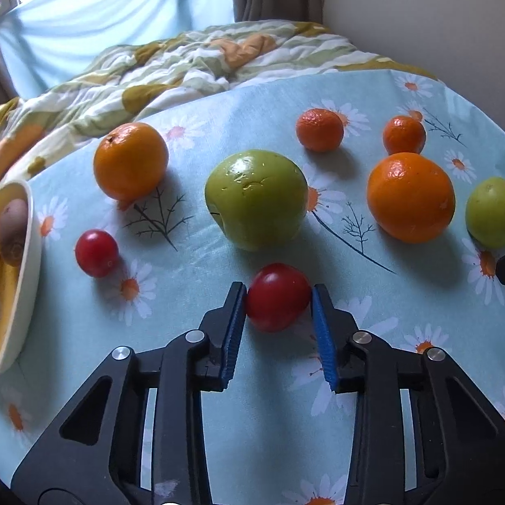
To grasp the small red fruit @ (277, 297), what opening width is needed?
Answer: 3.5 centimeters
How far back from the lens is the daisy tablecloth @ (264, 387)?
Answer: 11.1 centimeters
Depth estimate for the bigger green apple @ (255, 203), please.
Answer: 11.1 centimeters
